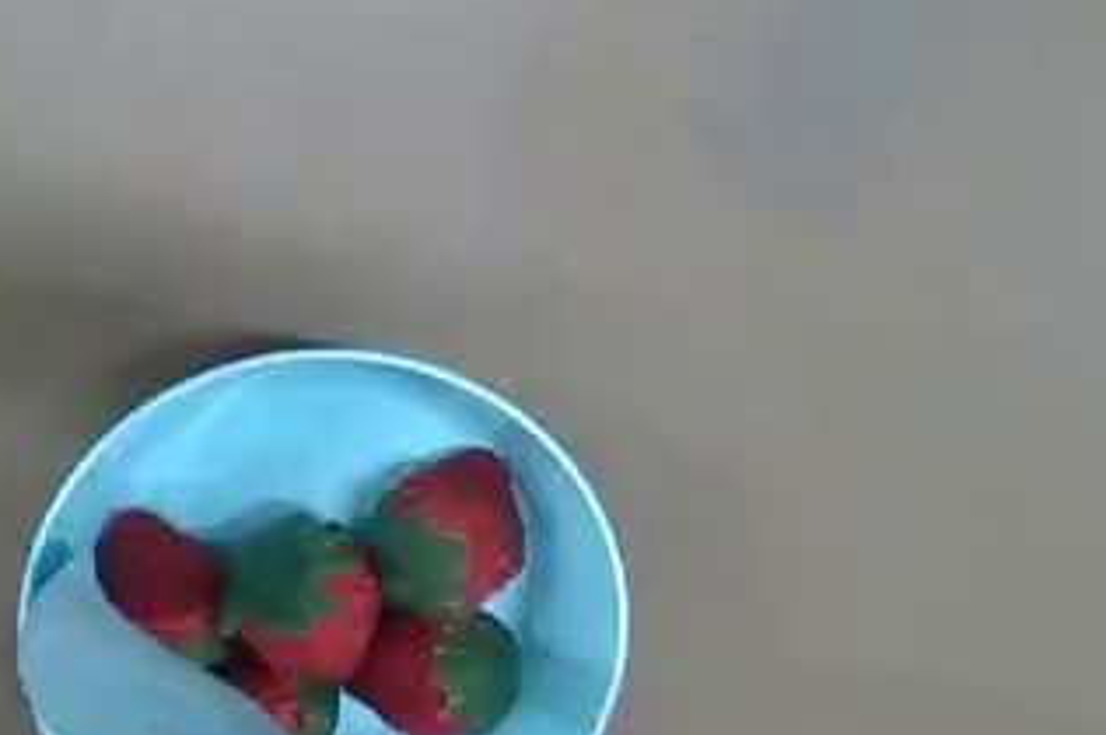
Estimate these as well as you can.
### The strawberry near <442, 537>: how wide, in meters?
0.031 meters

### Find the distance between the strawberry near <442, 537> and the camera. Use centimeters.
27.4 centimeters

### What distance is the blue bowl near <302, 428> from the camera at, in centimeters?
29.2 centimeters

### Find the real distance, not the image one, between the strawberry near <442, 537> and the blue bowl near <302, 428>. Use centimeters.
4.0 centimeters

